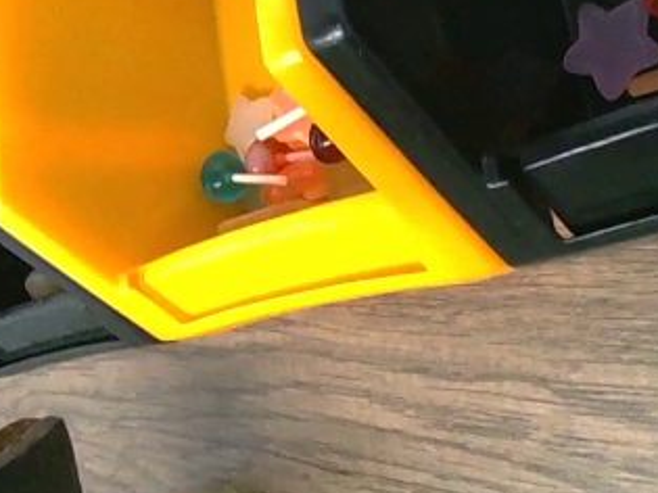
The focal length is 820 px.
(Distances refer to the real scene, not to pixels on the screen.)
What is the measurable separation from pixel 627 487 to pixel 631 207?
0.243 ft

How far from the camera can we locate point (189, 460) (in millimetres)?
295

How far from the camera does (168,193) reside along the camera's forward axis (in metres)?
0.241

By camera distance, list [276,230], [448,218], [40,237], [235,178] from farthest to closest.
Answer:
[235,178]
[40,237]
[276,230]
[448,218]

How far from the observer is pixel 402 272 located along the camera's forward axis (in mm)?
176

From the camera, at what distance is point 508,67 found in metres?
0.156

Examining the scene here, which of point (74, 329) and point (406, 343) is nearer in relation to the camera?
point (406, 343)

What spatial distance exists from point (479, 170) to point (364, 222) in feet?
0.119

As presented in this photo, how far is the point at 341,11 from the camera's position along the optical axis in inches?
4.91

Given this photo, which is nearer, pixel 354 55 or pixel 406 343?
pixel 354 55

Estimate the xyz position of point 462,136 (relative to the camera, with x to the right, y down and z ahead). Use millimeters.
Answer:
(23, -19, 140)

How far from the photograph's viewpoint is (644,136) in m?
0.126

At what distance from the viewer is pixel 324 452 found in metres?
0.247

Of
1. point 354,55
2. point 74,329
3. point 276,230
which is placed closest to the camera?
point 354,55

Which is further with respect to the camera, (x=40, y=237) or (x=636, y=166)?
(x=40, y=237)

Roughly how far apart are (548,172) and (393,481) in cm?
12.0

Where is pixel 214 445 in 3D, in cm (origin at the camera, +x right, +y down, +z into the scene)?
(-3.8, 6.6, 28.5)

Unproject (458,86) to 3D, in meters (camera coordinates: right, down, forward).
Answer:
(0.023, -0.029, 0.142)

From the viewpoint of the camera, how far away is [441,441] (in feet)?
0.708

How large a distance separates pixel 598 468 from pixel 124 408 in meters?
0.196

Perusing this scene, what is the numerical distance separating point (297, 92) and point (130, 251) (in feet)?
0.358

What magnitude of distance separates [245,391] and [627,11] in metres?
0.171

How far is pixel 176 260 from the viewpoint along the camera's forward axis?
0.703ft
